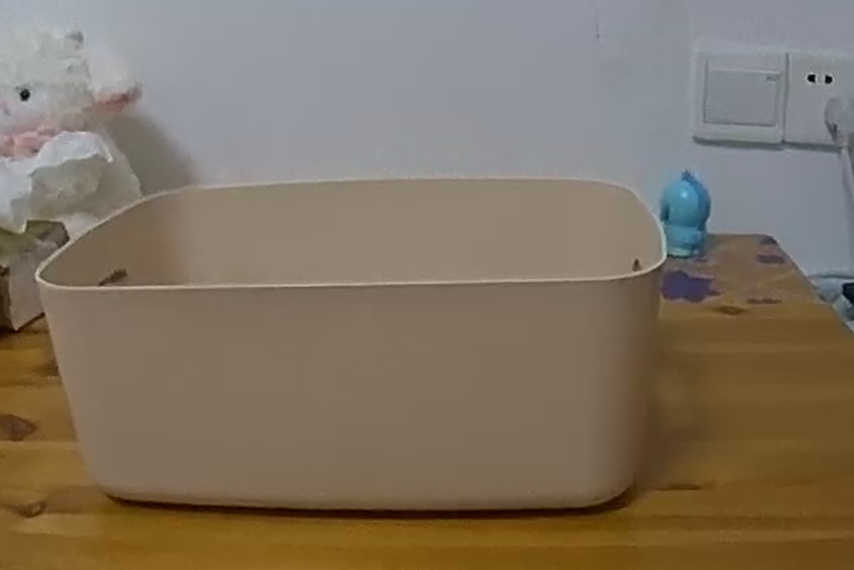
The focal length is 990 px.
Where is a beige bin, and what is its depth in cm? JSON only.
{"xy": [320, 344], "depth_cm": 40.4}
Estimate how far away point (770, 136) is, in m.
0.868
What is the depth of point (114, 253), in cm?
52.7
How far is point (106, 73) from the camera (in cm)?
77.8
